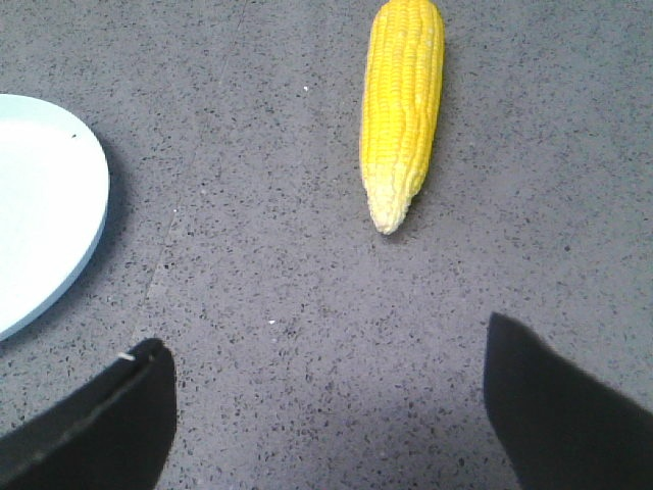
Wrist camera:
Camera's-eye view: which sideways move, left or right, would risk hitting the corn?
Right
Would cropping away the right half of this picture keep the plate at x=53, y=162 in view?
Yes
